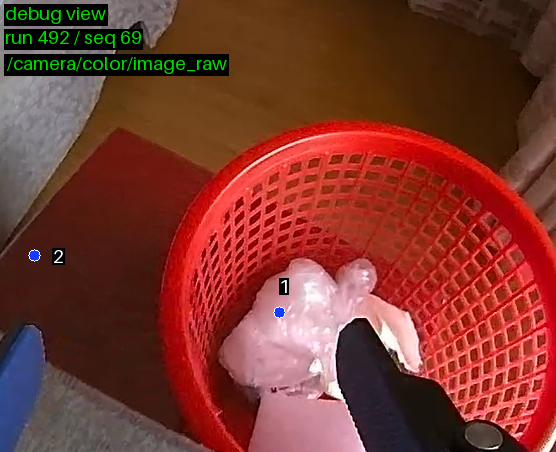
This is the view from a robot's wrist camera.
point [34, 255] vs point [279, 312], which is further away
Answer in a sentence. I think point [34, 255].
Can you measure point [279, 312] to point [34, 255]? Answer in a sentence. That's roughly 22 cm.
